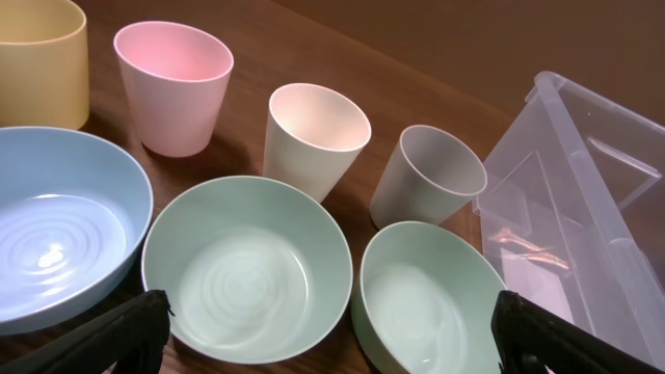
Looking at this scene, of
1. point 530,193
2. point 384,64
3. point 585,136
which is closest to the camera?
point 530,193

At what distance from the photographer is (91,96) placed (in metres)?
0.295

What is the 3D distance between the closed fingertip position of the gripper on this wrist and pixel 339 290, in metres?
0.119

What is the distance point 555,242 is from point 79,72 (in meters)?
0.356

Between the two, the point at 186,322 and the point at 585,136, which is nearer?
the point at 186,322

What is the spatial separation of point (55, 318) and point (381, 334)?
7.48 inches

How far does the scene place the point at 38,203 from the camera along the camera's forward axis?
0.701 ft

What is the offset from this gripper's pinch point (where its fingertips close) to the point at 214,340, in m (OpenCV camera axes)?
(-0.070, 0.058, 0.105)

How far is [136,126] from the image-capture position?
26.6cm

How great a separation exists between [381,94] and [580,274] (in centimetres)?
33.6

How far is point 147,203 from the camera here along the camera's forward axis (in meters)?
0.199

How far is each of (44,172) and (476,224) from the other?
36.7 centimetres

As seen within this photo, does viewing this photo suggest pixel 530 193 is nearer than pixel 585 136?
Yes

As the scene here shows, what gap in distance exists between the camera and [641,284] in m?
0.161

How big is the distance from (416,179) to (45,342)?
0.237 metres

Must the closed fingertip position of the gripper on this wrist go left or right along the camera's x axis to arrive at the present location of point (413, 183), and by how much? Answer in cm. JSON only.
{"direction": "right", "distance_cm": 5.9}

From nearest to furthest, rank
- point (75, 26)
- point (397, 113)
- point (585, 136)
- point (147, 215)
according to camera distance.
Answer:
point (147, 215), point (75, 26), point (585, 136), point (397, 113)

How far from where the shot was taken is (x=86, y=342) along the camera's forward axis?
0.214 ft

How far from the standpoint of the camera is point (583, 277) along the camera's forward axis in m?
0.205

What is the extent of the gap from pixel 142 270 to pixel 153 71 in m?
0.179

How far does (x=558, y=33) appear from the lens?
49.5 cm

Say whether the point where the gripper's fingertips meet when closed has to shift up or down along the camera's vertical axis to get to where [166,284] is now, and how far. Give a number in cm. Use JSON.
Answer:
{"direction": "down", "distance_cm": 2.3}

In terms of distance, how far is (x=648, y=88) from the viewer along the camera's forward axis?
1.688 ft

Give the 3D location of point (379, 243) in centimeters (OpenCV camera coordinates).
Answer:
(3.3, 4.0, 24.2)

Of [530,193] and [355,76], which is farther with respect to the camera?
[355,76]

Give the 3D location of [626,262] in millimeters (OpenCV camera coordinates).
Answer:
(150, 38, 171)

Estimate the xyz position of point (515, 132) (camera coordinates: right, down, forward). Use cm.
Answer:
(18.0, -5.5, 33.2)
